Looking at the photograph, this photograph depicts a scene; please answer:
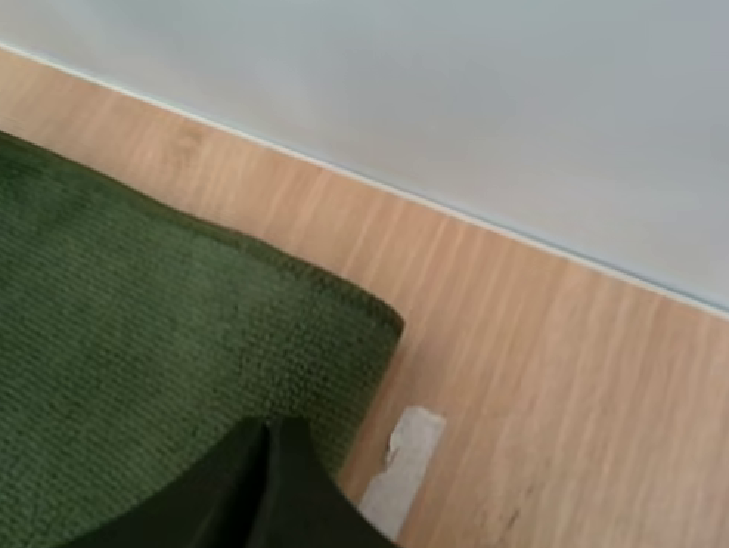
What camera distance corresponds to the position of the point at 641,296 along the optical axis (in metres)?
0.161

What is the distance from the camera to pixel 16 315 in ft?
0.528

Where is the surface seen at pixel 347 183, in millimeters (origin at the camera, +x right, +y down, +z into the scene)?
(-6, -29, 182)

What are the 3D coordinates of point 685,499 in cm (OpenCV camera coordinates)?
(7.8, 5.5, 14.1)

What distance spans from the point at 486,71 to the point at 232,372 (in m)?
0.091

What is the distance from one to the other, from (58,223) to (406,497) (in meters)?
0.130

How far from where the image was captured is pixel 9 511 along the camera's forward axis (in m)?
0.138

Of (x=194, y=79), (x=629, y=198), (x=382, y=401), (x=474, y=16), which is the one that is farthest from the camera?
(x=194, y=79)

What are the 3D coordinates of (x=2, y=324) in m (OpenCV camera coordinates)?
(-0.105, 0.015, 0.160)

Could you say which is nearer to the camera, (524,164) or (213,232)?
(524,164)

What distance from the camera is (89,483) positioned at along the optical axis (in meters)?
0.139

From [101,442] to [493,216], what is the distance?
12.4cm

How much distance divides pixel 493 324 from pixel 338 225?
2.17 inches

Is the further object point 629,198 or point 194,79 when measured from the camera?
point 194,79

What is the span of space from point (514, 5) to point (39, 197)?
150 millimetres

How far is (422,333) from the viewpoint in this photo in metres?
0.162

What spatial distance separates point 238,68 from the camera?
160 millimetres

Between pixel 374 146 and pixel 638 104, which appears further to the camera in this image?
pixel 374 146

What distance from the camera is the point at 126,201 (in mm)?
173

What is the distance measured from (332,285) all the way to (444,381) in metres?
0.042

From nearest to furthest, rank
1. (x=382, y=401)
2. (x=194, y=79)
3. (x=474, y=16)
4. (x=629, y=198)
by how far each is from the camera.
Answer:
(x=474, y=16) → (x=629, y=198) → (x=382, y=401) → (x=194, y=79)

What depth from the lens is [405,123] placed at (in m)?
0.147

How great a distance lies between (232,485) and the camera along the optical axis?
8.2 cm
